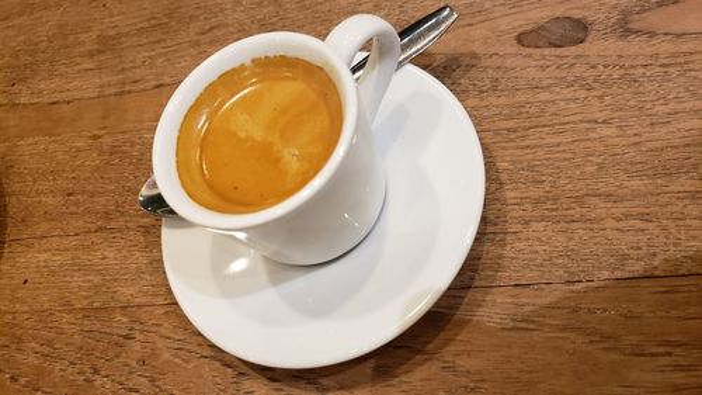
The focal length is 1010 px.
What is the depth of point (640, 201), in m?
0.322
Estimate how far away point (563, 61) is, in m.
0.352
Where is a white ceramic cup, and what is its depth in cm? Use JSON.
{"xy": [340, 177], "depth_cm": 29.3}
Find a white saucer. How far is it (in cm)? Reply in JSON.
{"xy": [364, 273], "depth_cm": 32.2}
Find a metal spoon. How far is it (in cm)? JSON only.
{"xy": [409, 51], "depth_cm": 35.0}
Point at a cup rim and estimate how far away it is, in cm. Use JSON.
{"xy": [207, 78], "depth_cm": 31.8}
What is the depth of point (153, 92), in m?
0.395
